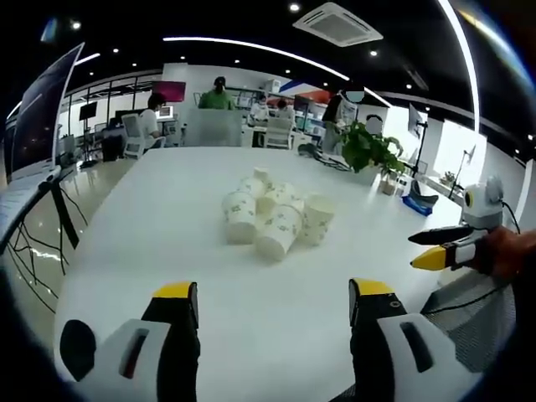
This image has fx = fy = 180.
> I'd like to know the width of the white paper cup near x=278, y=234. Measure in m. Return JSON.
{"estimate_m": 0.054}
> Checking: how far is the potted plant near x=367, y=154 from the white paper cup near x=278, y=234 (m)? Return JSON.
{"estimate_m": 0.670}
> Which is closer to the camera if you compare the potted plant near x=367, y=154 and the white paper cup near x=278, y=234? Return JSON.
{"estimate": "white paper cup"}
> How long is the white paper cup near x=278, y=234, as best you can tell (m)? Return JSON.
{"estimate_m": 0.101}
